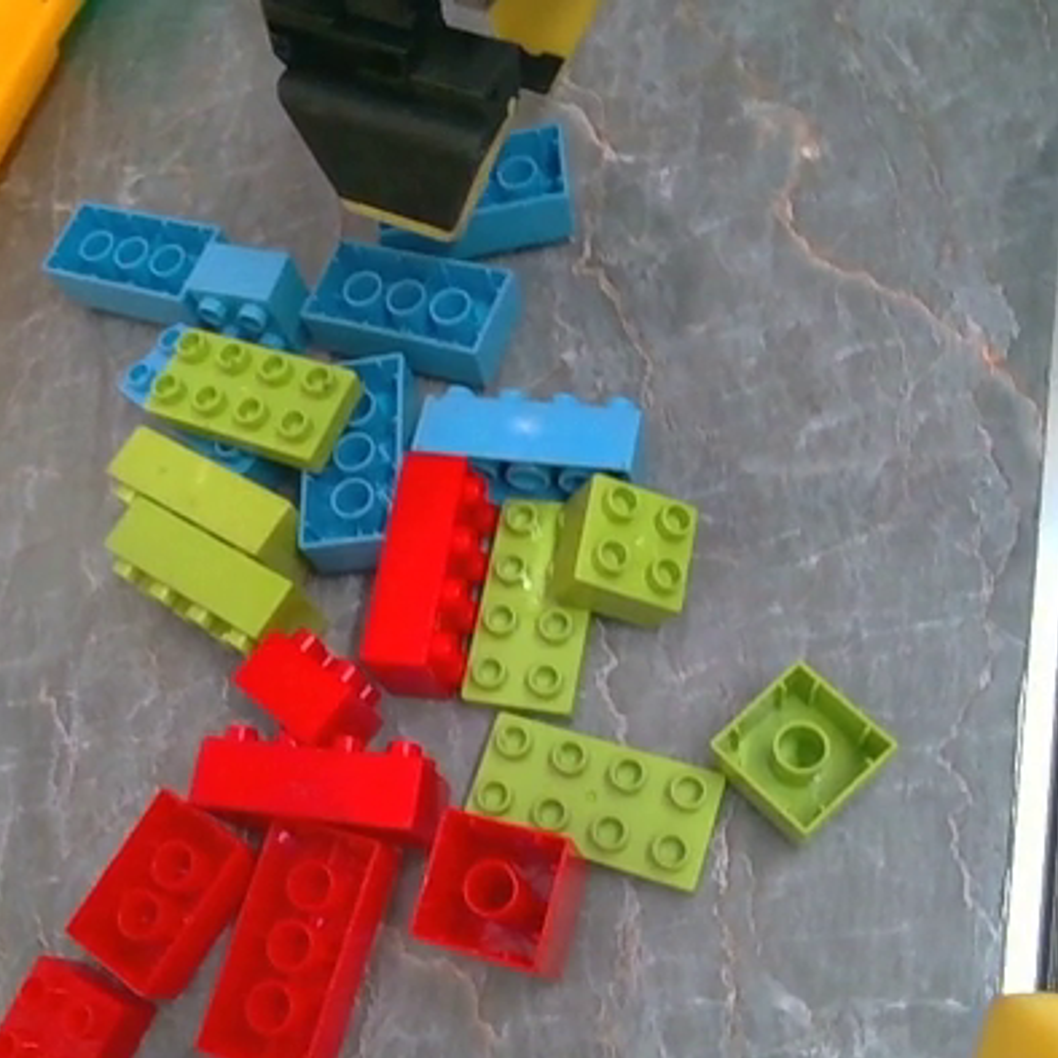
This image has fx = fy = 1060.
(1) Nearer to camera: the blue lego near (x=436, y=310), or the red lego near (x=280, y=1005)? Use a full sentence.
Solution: From the camera's viewpoint, the closer of the blue lego near (x=436, y=310) and the red lego near (x=280, y=1005) is the red lego.
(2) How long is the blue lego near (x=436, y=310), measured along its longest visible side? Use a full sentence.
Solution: The object referred to as the blue lego near (x=436, y=310) is roughly 6.7 cm long.
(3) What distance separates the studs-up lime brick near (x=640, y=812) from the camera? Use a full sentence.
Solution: Looking through the camera, the studs-up lime brick near (x=640, y=812) is about 27.3 cm away.
